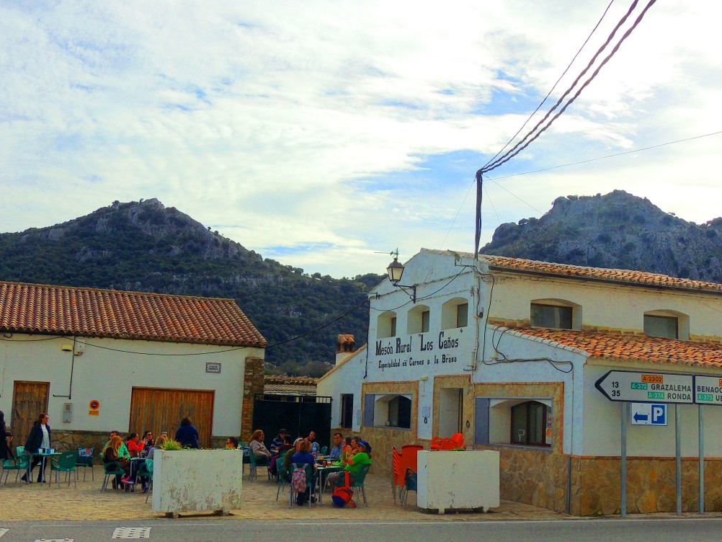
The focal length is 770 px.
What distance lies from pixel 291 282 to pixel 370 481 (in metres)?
30.3

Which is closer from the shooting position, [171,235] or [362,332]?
[362,332]

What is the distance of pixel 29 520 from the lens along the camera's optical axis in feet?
35.1

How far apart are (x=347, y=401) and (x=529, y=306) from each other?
8.82m

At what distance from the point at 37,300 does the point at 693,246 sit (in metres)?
42.6

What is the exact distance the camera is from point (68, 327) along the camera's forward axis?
21.0 meters

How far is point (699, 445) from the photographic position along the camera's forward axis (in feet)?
46.8

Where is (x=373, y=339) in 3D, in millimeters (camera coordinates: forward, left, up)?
(22952, -375, -2026)

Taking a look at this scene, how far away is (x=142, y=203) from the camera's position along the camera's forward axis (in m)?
53.7

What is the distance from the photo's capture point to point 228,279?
46.1 meters

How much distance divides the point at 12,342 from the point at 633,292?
1589cm

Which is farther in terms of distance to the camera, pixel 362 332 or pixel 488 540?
pixel 362 332

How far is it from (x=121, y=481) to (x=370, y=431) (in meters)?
8.84

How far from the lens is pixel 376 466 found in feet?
70.1

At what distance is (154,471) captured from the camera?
11.6 meters

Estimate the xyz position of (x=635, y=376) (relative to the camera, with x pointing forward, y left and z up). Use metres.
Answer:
(13.62, -4.85, -1.86)

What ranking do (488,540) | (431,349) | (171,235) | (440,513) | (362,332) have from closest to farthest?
(488,540)
(440,513)
(431,349)
(362,332)
(171,235)

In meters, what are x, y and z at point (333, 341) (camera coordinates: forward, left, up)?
(43.32, 1.56, -3.94)

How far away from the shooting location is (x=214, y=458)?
38.9 feet

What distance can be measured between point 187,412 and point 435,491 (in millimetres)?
10871

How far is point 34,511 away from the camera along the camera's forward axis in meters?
11.7

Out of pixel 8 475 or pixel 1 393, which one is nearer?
pixel 8 475

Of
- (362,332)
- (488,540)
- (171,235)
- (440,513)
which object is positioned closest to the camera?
(488,540)
